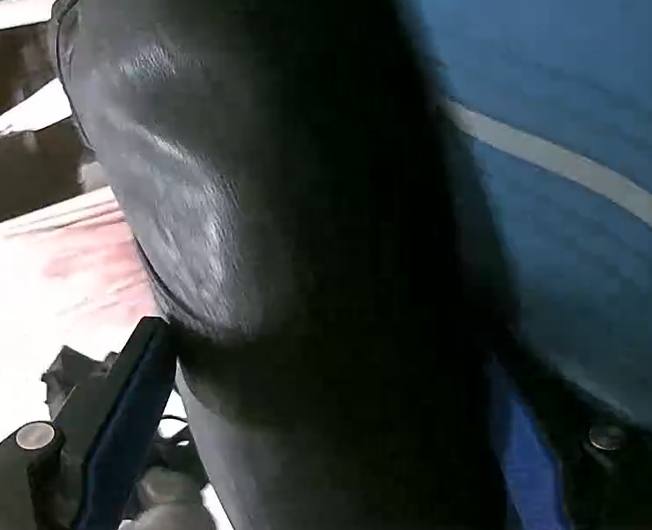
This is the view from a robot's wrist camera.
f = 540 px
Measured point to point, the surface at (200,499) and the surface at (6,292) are 7.8 feet apart.
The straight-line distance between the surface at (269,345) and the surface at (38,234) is 8.1 feet.
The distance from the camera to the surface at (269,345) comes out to 0.4 feet.
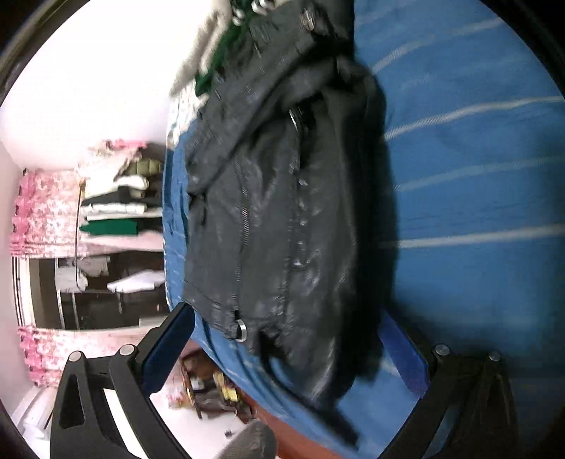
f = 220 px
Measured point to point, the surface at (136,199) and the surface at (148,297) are 5.7 feet apart.
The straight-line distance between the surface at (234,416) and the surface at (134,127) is 8.9 feet.
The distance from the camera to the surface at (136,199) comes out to 5.0 feet.
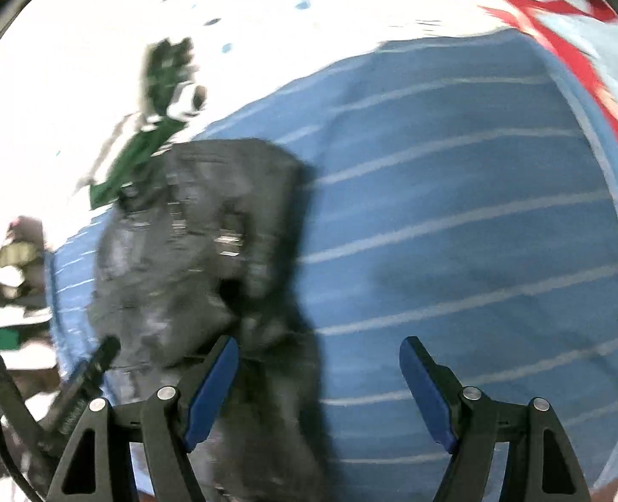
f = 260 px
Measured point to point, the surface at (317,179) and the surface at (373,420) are 0.8 feet apart.
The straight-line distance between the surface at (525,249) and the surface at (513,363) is 0.3 feet.
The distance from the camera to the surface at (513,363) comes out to 0.5 feet.
